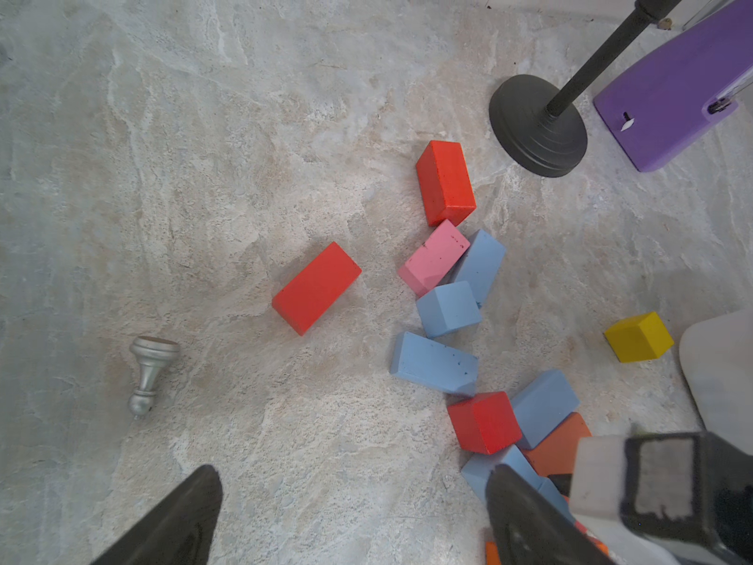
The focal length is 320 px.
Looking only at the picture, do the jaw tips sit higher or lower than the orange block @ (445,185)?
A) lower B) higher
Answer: A
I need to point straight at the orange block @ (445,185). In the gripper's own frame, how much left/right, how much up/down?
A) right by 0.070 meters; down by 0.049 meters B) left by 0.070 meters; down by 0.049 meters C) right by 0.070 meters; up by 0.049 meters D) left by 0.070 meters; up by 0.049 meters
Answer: C
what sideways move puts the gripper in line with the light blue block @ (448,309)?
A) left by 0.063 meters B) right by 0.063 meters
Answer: B
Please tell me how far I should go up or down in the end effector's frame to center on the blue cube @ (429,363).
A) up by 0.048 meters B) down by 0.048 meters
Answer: B
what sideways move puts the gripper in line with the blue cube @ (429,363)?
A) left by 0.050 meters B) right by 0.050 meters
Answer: B
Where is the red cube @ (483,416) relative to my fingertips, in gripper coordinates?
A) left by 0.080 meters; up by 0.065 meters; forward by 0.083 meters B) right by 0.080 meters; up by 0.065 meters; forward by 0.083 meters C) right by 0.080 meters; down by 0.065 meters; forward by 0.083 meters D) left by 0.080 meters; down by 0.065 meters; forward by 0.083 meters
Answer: C
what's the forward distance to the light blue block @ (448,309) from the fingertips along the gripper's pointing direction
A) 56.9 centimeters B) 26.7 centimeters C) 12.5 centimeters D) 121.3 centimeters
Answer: C
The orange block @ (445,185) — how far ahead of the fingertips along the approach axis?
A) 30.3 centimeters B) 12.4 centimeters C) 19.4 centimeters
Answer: C
